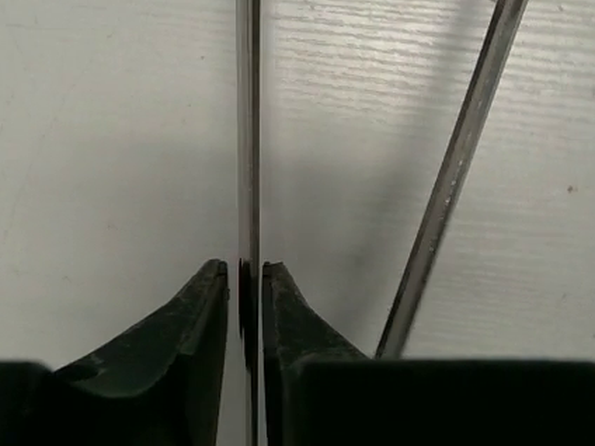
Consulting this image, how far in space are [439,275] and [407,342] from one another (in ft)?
0.080

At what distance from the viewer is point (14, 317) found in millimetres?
188

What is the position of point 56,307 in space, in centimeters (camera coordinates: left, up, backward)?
(8.3, -2.9, -18.6)

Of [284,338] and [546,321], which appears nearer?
[284,338]

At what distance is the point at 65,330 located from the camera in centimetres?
18.8

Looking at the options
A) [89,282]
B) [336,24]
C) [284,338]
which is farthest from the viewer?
[89,282]

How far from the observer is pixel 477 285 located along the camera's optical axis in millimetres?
176

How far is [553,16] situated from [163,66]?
4.55 inches

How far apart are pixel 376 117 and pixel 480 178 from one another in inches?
1.43

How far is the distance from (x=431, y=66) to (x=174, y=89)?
78mm

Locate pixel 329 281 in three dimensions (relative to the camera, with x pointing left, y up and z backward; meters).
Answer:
(-0.010, -0.019, -0.178)

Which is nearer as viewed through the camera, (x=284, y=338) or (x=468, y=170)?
(x=284, y=338)

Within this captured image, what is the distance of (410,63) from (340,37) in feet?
0.073

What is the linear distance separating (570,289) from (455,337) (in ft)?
0.123

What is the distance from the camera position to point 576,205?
169 mm

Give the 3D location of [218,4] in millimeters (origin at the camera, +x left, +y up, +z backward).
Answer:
(24, 66, -164)

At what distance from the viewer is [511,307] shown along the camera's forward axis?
0.176 m

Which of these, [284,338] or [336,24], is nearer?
[284,338]

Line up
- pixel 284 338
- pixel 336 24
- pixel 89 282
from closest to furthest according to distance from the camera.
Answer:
1. pixel 284 338
2. pixel 336 24
3. pixel 89 282

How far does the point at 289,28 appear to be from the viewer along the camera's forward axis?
0.539 ft

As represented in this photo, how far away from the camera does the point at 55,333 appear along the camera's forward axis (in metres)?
0.188

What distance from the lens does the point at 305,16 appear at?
164mm

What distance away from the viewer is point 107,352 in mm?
85
